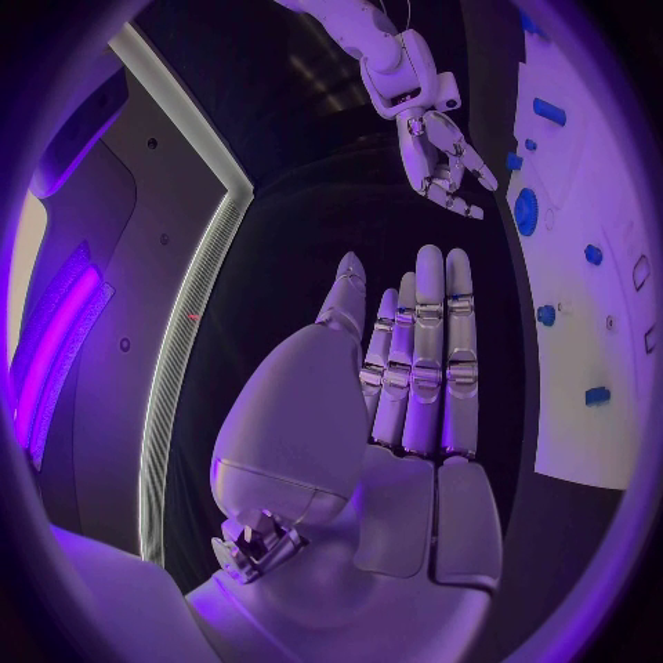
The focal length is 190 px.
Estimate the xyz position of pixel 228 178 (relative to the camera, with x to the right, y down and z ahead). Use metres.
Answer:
(-0.784, -0.920, 1.078)

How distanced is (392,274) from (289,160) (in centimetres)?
110.8

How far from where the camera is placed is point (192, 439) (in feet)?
2.758

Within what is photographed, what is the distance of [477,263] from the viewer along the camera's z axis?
1.568 ft

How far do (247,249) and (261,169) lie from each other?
0.565 meters

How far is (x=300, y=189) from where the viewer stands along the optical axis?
100.4 centimetres

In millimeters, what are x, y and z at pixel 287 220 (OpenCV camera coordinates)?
(-259, -506, 955)

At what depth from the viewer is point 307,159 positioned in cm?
110.2

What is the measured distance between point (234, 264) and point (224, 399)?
703mm

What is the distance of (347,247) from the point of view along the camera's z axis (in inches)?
27.87

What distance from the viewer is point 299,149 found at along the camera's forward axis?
1.044 meters

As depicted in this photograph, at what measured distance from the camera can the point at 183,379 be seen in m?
1.030

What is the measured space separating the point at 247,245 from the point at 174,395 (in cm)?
96.1

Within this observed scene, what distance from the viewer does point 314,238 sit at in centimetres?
81.0

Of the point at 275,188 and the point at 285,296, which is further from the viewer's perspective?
the point at 275,188

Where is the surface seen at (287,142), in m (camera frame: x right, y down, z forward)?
(-0.317, -1.040, 1.001)

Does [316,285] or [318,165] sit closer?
[316,285]

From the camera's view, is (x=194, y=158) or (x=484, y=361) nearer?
(x=484, y=361)

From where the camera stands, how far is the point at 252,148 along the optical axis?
100.1 centimetres

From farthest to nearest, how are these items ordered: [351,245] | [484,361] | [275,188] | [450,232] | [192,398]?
[275,188] → [192,398] → [351,245] → [450,232] → [484,361]

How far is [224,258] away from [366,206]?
1.069m

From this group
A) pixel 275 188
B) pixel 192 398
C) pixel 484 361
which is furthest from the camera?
pixel 275 188

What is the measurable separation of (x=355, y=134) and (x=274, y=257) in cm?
86.5
